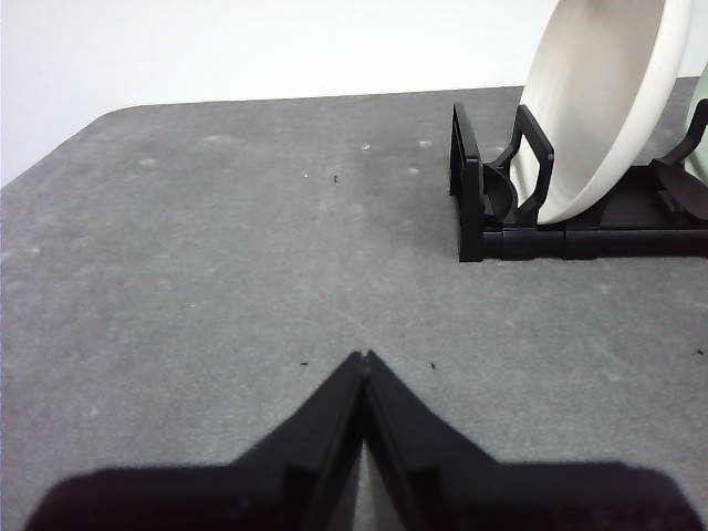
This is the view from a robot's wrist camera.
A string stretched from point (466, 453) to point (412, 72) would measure 674 millimetres.
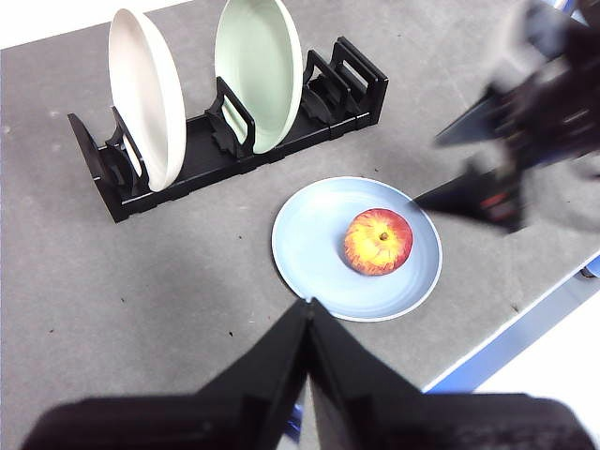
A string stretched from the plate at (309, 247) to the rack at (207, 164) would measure 182 millimetres.
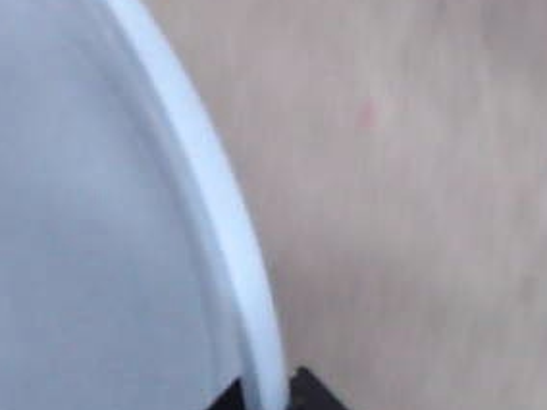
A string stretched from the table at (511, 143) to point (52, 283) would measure 364 millimetres.
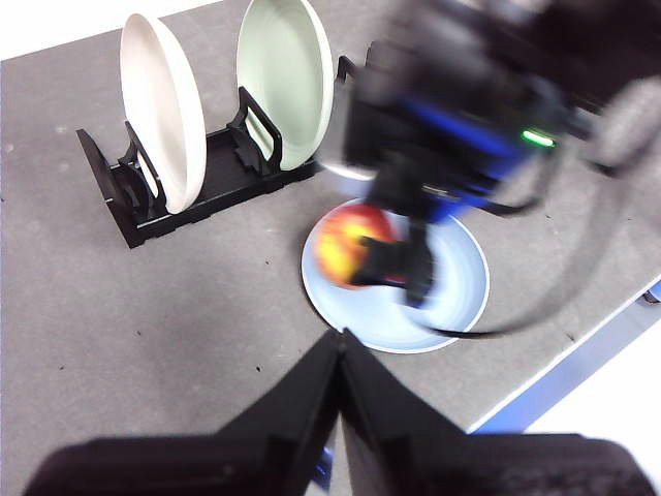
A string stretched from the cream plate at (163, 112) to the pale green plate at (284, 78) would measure 144 millimetres.
